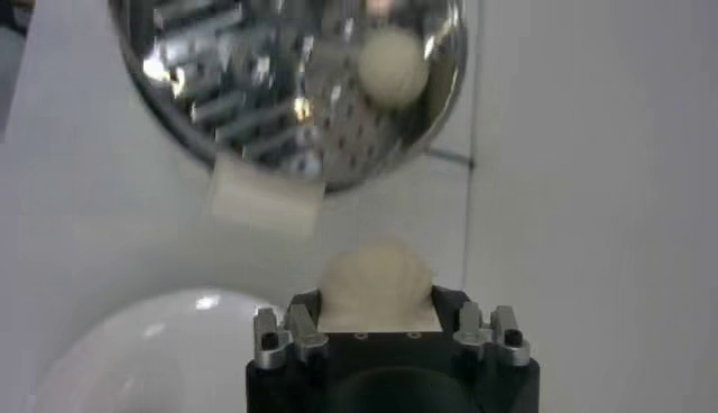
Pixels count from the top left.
**Range to the steamer located at column 282, row 83? Round it. Reply in plain English. Not visible? Then just say "missing".**
It's about 35 centimetres away.

**Find the held baozi. Give the pixel, then the depth in cm. Not visible? Then just say "missing".**
column 376, row 284, 22 centimetres

**Is the surface at column 45, row 84 nearer the camera than the surface at column 322, row 183, or is it the reverse? Reply in plain English.**
Should be the surface at column 322, row 183.

